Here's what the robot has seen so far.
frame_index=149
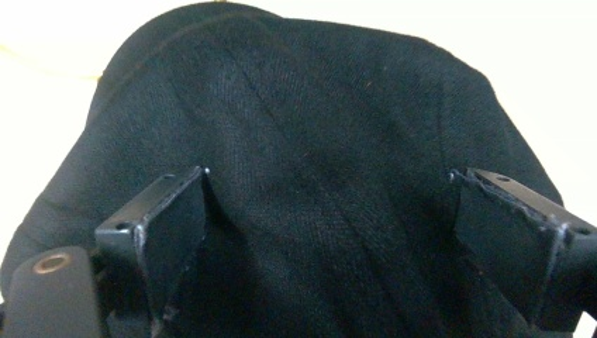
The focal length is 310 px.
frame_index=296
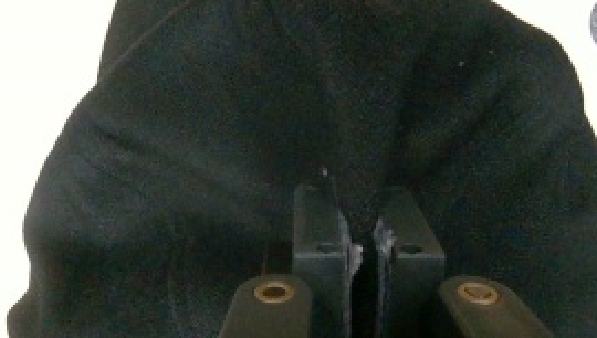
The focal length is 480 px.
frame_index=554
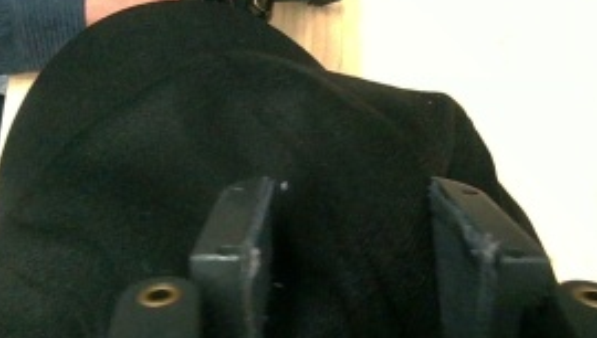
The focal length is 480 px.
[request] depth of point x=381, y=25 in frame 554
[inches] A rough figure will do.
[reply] 17
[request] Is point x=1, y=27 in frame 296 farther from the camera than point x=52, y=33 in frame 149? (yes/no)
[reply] yes
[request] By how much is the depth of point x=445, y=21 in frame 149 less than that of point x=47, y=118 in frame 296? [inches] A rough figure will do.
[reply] 4
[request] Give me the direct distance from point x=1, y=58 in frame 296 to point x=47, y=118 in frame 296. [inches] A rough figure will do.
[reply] 2
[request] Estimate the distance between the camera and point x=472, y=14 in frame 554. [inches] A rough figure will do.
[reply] 17
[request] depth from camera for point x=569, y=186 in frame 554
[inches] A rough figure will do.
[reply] 16
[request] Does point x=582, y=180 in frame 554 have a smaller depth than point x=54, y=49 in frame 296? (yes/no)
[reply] no
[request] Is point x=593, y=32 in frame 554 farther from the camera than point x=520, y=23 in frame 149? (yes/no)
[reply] yes
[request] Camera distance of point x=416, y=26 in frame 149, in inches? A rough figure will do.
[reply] 8
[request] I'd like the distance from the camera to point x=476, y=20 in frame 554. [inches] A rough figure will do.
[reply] 17
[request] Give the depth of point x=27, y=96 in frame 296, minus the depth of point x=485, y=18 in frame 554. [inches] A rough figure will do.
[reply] -5
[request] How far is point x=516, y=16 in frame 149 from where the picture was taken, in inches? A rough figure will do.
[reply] 9
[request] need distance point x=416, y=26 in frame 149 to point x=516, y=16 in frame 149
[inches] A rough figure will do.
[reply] 3
